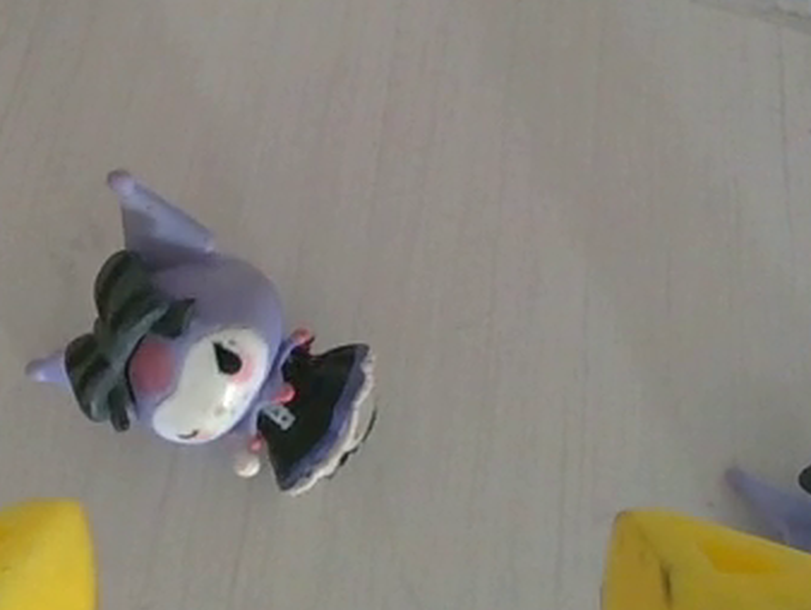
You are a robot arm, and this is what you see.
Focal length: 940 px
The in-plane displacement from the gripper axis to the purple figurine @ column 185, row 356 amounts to 3.0 cm left and 2.4 cm down.
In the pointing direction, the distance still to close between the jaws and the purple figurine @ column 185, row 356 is 6.8 cm.
